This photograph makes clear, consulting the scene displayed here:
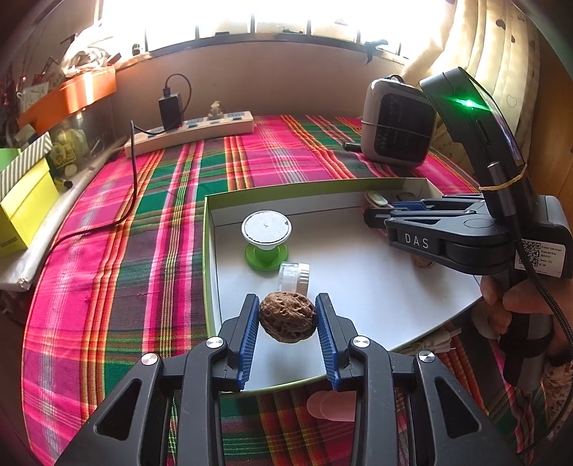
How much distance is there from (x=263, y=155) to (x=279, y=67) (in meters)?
0.334

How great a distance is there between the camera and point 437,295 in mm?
151

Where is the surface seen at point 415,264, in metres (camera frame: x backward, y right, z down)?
(-0.170, 0.114, 0.018)

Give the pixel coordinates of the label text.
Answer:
(541, 255)

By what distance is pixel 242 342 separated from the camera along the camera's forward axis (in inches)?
3.08

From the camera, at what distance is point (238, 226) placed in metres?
0.193

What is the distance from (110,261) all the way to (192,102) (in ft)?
1.532

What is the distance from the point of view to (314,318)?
0.346 feet

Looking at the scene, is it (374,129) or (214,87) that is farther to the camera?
(214,87)

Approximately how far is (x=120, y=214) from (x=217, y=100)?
1.334 feet

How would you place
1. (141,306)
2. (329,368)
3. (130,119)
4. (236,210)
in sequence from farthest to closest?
(130,119)
(236,210)
(141,306)
(329,368)

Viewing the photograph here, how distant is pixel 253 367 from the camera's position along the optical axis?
0.116 meters

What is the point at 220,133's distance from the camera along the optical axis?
34.7 cm

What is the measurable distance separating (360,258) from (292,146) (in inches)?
8.91

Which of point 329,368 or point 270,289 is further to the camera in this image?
point 270,289

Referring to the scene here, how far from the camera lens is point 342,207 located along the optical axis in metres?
0.212

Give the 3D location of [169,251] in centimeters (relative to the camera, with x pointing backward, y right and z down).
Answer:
(-17.4, -10.2, 0.7)

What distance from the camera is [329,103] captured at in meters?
0.495
